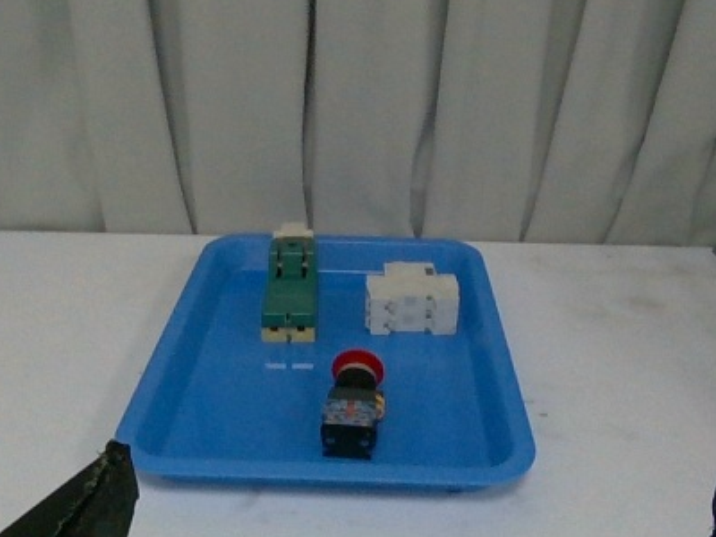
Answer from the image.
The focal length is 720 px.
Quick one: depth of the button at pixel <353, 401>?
0.479 m.
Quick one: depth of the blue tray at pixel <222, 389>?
0.539 m.
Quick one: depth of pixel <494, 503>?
0.445 m.
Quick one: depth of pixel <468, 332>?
0.611 m.
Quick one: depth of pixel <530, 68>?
0.664 m.
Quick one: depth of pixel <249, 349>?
0.586 m.
